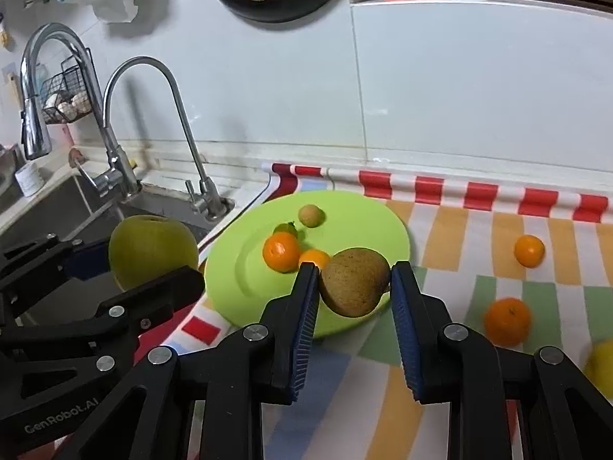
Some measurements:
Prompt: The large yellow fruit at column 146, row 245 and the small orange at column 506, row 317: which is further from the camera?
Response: small orange

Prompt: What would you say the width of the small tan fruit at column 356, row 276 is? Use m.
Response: 0.023

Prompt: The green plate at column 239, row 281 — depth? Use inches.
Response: 12.3

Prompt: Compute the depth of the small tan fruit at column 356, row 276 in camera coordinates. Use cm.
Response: 11.0

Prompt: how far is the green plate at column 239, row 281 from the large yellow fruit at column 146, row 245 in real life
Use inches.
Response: 8.0

